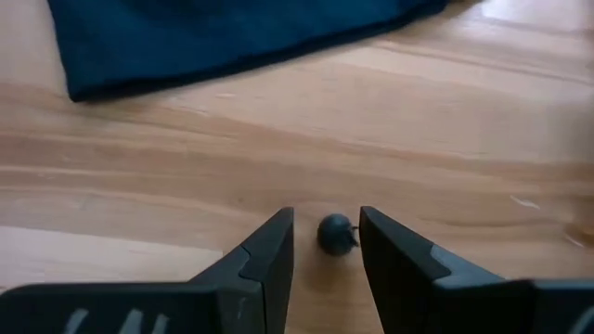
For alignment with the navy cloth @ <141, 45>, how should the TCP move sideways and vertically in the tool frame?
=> Left 3.0 inches and up 2.3 inches
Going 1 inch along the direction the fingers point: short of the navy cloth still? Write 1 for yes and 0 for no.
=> 1
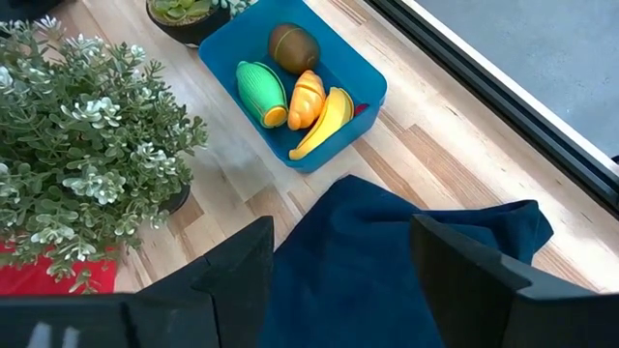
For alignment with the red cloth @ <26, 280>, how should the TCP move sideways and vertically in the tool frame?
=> Left 12.9 inches and down 6.8 inches
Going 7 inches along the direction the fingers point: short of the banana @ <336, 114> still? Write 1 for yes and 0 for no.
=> 1
